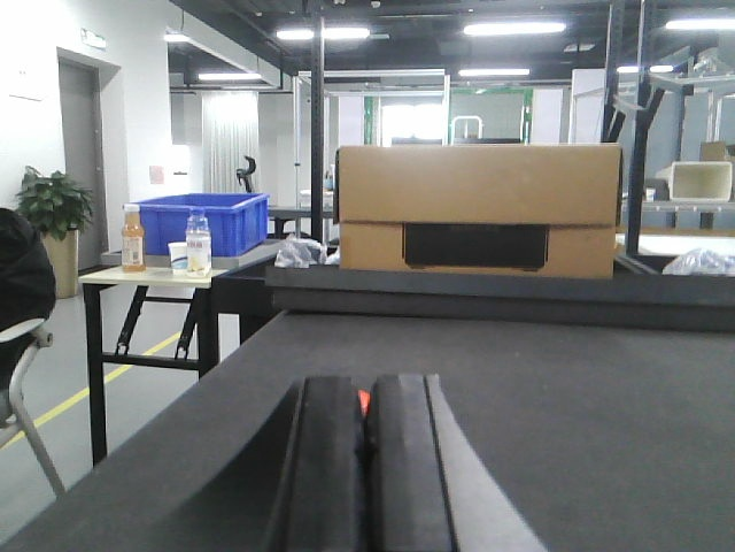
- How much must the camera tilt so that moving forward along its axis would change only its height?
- Around 79 degrees
